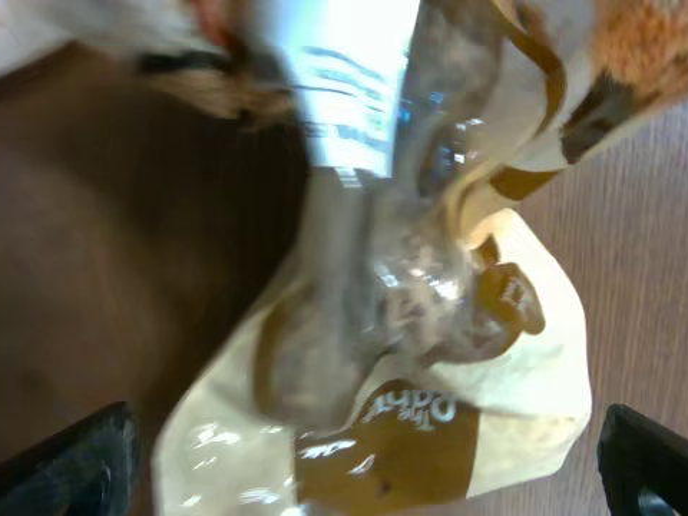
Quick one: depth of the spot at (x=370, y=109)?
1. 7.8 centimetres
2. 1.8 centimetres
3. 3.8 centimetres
1
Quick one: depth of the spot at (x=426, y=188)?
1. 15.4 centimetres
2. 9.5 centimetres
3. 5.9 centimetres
2
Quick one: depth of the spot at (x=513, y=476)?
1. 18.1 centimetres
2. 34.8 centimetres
1
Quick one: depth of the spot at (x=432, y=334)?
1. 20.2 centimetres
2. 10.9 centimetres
2
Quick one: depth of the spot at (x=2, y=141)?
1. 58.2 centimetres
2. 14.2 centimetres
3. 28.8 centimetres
2
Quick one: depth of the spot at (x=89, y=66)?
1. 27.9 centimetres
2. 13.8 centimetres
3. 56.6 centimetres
2
